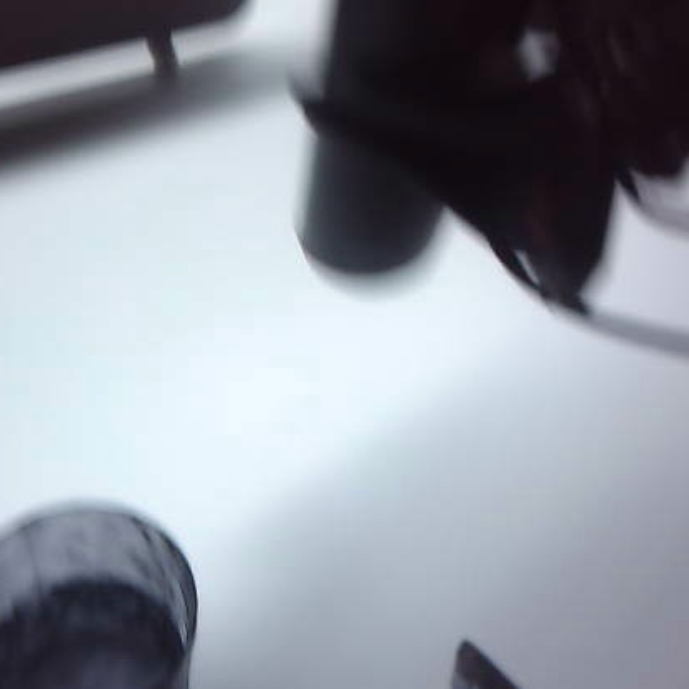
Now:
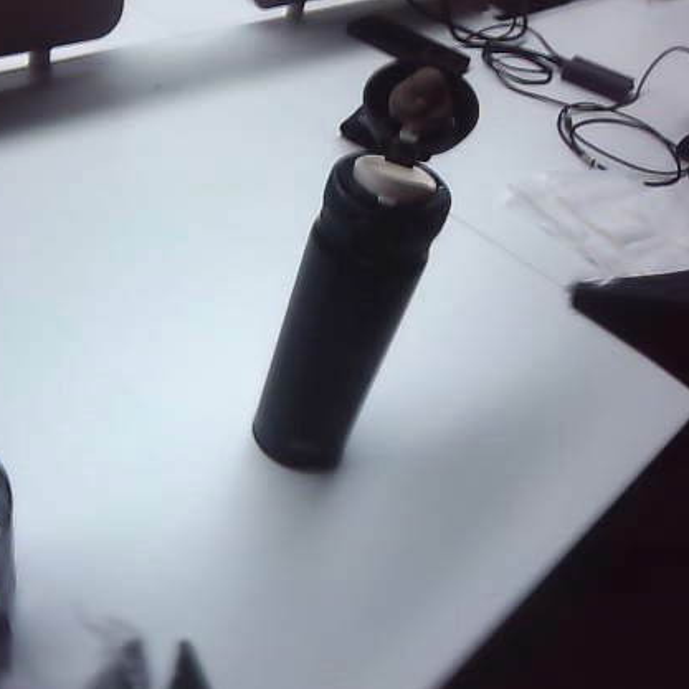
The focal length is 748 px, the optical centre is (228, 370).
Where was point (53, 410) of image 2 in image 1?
[208, 450]
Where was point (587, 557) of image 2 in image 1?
out of view
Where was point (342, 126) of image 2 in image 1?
hidden
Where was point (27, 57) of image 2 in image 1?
[148, 51]
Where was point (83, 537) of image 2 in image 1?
[260, 619]
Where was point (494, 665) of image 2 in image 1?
out of view
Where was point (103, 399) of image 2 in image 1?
[265, 434]
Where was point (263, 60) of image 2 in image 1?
hidden
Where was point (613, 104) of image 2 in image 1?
out of view
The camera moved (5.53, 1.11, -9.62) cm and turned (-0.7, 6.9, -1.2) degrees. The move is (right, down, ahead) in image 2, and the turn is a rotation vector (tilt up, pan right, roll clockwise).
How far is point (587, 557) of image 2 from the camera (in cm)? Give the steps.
Match in image 1: out of view, so can't triangulate
Depth ≈ 48.9 cm
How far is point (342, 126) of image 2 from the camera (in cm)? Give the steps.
Match in image 1: hidden, so can't triangulate
Depth ≈ 82.3 cm
